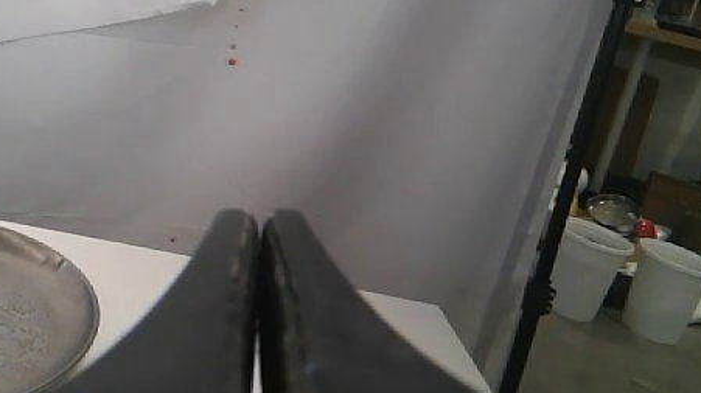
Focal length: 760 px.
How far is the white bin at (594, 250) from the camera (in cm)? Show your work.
Actual span ≈ 37.2 cm
Opposite edges: (561, 315), (604, 228)
Span in the image = √((604 − 561)² + (315 − 228)²) = 97 px
Depth = focal length × actual span ÷ span in the image = 760 × 37.2 ÷ 97 = 291.5 cm
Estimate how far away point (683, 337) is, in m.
2.921
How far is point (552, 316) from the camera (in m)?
2.824
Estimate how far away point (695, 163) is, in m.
3.729
